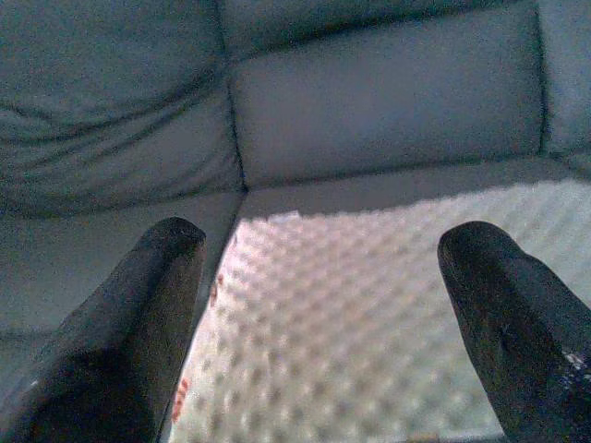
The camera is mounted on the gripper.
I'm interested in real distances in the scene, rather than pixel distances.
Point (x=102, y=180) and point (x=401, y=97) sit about 54.9 cm from each other.
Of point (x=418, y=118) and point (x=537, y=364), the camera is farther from point (x=418, y=118).
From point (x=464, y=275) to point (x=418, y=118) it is 59.7 cm.
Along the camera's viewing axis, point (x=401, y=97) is 63.2 cm out.
